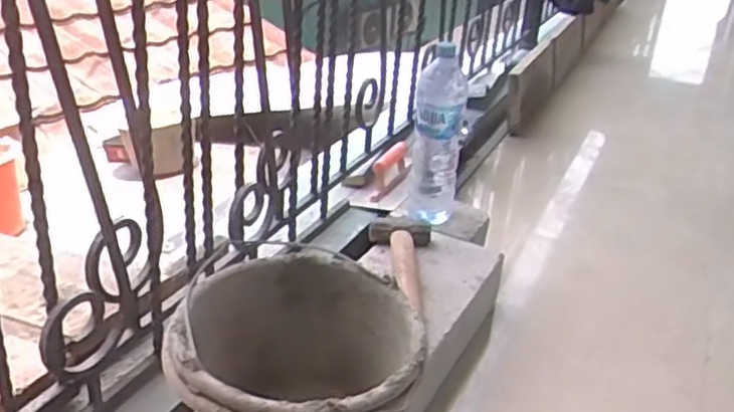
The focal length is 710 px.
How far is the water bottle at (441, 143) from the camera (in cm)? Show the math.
Edges: (448, 41), (425, 221)
Real size ≈ 31.1 cm
Size in the image = √((448 − 425)² + (221 − 41)²) = 181 px
Distance from the camera = focal length × real size ÷ size in the image = 710 × 31.1 ÷ 181 = 122.0 cm
